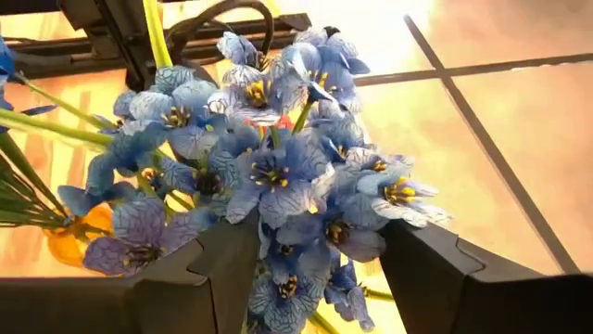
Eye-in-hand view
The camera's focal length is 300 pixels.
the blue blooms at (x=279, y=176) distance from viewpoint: 10.0 cm.
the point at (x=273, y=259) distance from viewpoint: 10.8 cm.
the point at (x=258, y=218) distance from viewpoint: 9.9 cm.
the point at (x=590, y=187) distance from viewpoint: 152.4 cm.
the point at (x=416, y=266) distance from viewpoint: 7.6 cm.
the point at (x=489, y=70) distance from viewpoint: 192.8 cm.
